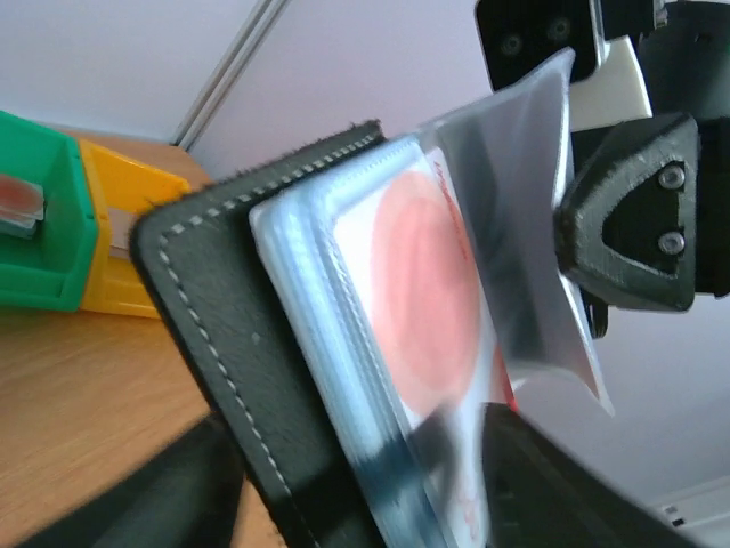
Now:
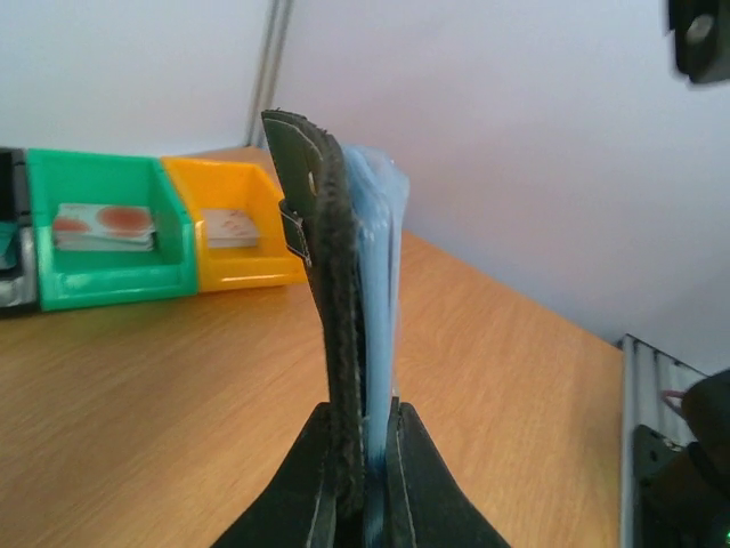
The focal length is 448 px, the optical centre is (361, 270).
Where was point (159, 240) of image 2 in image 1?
[44, 230]
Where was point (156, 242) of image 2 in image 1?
[40, 232]
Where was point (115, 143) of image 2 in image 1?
[23, 94]
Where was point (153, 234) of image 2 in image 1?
[39, 222]
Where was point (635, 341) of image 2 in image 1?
hidden
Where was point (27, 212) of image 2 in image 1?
out of view
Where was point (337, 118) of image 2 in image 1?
[279, 154]
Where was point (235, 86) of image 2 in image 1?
[185, 84]
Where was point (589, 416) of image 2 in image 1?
hidden
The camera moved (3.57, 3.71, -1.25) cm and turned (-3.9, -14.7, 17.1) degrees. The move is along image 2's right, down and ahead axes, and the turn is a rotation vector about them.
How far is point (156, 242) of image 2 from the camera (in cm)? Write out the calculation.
Same point in image 1: (40, 232)
Lens distortion: small
Corrected for the turn = (40, 232) rotated by (3.9, 14.7, -17.1) degrees = (187, 277)
Shift in y = 277 - 242 = 35 px
Pixels from centre = 277 - 270 = 7 px
Depth = (focal length * move down - pixels from centre * move ahead) / shift = (448 * 3.71 - 7 * (-1.25)) / 35 = (1662.08 - (-8.75)) / 35 = 1670.83 / 35 = 47.7 cm
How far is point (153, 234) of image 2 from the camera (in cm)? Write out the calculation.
Same point in image 1: (39, 222)
Lens distortion: small
Corrected for the turn = (39, 222) rotated by (3.9, 14.7, -17.1) degrees = (183, 269)
Shift in y = 269 - 234 = 35 px
Pixels from centre = 269 - 270 = -1 px
Depth = (focal length * move down - pixels from centre * move ahead) / shift = (448 * 3.71 - (-1) * (-1.25)) / 35 = (1662.08 - 1.25) / 35 = 1660.83 / 35 = 47.5 cm
